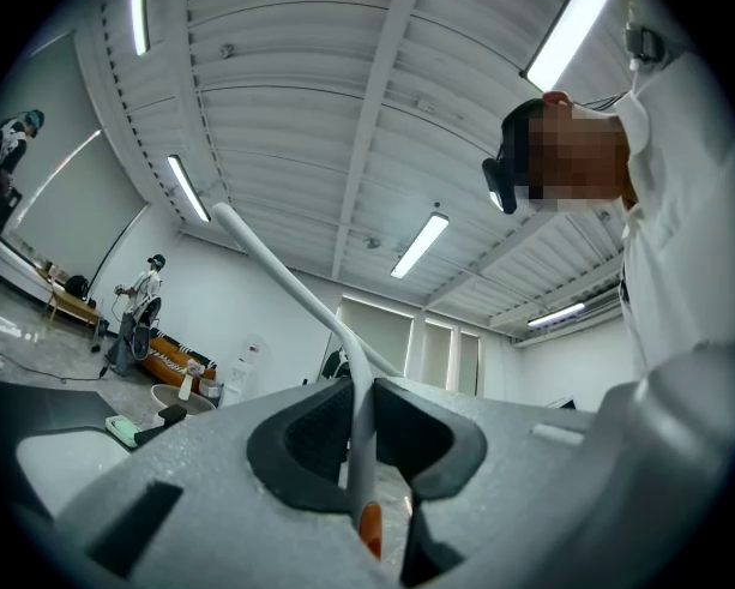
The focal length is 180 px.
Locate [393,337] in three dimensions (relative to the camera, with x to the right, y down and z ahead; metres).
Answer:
(0.544, 0.891, 3.652)

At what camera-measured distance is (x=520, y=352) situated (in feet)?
14.132

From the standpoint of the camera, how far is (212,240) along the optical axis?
3.003 metres

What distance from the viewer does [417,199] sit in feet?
5.859

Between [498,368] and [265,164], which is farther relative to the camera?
[498,368]

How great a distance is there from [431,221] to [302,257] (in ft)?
8.316

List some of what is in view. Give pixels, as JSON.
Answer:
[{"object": "white handle", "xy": [356, 442]}]

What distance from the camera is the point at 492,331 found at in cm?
427.2

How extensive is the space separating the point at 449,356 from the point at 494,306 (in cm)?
151.3

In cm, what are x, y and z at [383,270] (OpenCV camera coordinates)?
(27.8, -42.8, 318.6)

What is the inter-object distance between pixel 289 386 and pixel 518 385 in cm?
562.4

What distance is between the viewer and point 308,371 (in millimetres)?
2894

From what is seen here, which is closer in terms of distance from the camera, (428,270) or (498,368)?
(428,270)

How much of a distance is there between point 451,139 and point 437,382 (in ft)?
13.276

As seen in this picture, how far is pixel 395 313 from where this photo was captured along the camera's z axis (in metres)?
3.862

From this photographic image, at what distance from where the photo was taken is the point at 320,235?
2.664 metres

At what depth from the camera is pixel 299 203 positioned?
214.2 cm

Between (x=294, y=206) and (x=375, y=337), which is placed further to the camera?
(x=375, y=337)
